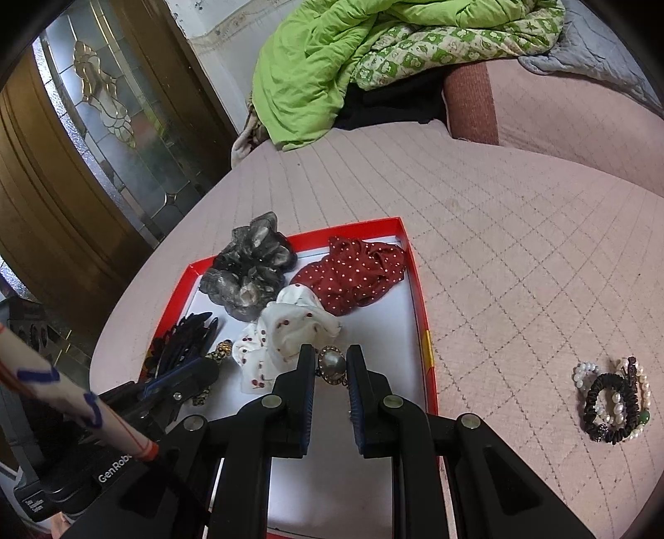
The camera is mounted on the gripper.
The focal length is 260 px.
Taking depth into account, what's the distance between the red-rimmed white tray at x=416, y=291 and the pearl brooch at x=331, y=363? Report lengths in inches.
3.7 in

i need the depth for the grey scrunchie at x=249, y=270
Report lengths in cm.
22.2 cm

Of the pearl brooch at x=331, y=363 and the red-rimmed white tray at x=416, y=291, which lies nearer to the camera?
The pearl brooch

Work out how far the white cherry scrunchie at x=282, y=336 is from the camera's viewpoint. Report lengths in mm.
139 mm

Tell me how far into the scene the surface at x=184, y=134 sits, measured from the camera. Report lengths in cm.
73.8 cm

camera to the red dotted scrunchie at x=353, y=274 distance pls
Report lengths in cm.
18.4 cm

